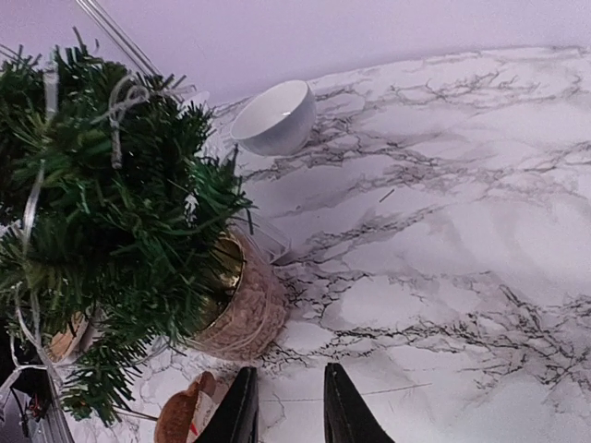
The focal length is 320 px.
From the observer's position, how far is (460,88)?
31.5 centimetres

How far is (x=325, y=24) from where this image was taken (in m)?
0.44

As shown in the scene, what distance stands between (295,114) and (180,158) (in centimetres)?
21.6

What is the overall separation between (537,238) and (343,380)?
0.19 meters

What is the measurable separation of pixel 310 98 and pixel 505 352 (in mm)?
332

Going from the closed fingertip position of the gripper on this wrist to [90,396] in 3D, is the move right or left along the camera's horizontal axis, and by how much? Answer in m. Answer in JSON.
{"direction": "left", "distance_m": 0.103}

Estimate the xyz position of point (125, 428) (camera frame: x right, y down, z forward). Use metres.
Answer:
(-0.185, 0.239, 0.275)

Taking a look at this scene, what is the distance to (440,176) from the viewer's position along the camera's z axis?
0.861 feet

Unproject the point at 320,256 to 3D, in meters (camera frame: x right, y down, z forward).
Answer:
(0.030, 0.034, 0.286)

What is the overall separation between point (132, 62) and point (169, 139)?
2.574 feet

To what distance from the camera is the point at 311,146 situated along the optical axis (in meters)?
0.40

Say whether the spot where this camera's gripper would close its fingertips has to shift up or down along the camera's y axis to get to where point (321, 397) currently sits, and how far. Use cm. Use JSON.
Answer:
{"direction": "down", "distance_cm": 7.6}

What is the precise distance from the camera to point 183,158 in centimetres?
16.5

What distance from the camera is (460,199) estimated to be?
0.779ft

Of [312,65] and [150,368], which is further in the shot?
[312,65]

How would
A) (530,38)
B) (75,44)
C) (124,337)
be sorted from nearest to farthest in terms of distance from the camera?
(124,337), (530,38), (75,44)

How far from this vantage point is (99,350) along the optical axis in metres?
0.15

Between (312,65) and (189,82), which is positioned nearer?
(312,65)

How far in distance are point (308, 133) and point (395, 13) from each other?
0.22 m

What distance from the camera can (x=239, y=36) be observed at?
0.55 metres

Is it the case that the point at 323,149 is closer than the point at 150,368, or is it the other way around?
the point at 150,368

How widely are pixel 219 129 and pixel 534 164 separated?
1.843ft

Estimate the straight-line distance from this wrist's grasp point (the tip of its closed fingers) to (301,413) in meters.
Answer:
0.14

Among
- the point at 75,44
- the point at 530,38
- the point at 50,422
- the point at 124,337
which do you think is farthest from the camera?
the point at 75,44

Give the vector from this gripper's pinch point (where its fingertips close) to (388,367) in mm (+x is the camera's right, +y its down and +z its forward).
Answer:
(67, 49, 98)

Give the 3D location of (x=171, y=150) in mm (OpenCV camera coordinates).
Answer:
(-62, -36, 159)

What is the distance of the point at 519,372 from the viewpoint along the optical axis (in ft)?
0.46
